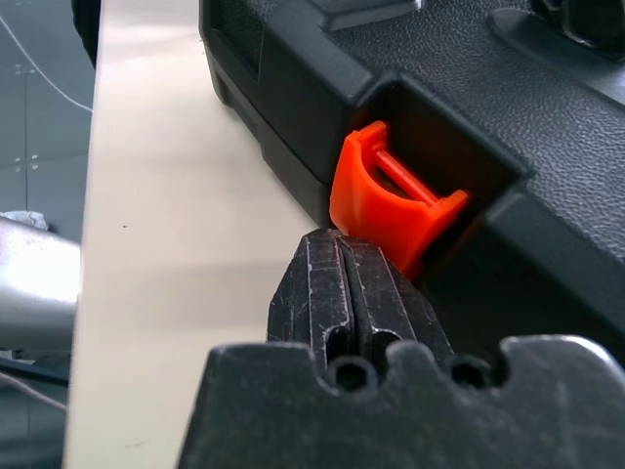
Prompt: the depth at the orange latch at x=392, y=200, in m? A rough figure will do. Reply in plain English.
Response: The orange latch at x=392, y=200 has a depth from the camera of 0.08 m.

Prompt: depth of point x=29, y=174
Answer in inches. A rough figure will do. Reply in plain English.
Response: Measured from the camera, point x=29, y=174 is 42 in away.

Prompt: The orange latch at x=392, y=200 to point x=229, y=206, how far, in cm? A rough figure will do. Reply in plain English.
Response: Measured in 3D, the distance from the orange latch at x=392, y=200 to point x=229, y=206 is 7 cm.

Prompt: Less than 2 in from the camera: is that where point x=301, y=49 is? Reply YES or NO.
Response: NO

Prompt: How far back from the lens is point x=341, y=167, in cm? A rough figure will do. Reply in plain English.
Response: Point x=341, y=167 lies at roughly 9 cm from the camera.

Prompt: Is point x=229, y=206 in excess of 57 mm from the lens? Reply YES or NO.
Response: YES

